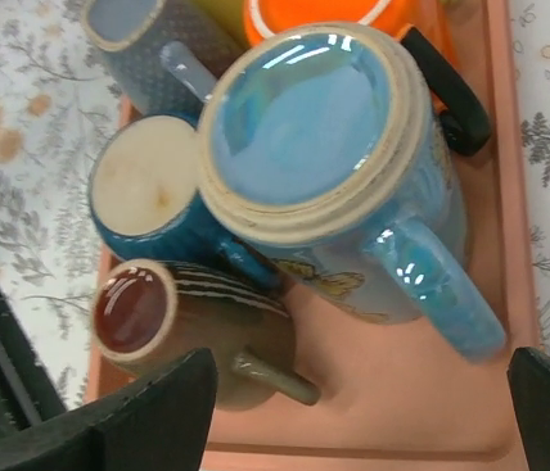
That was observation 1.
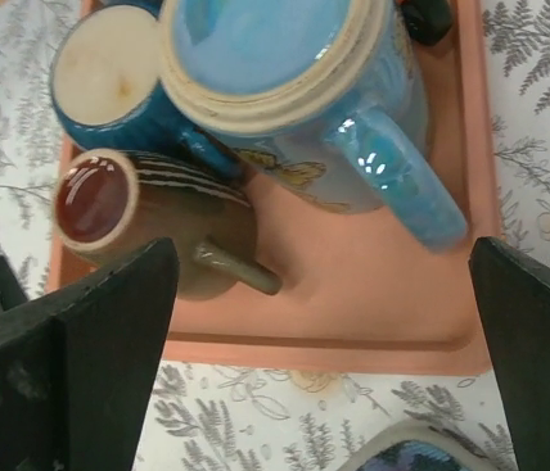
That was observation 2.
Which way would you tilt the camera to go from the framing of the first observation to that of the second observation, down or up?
down
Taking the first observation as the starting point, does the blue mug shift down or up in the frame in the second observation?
up
